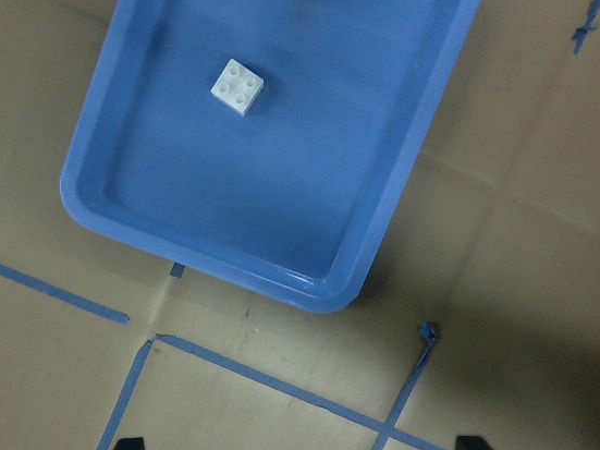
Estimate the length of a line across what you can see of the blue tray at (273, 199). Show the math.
True span ≈ 26.1 cm
Opposite edges: (104, 47), (413, 161)
Span in the image = √((413 − 104)² + (161 − 47)²) = 329 px
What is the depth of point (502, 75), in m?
0.433
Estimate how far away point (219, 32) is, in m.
0.423
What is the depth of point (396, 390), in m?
0.470
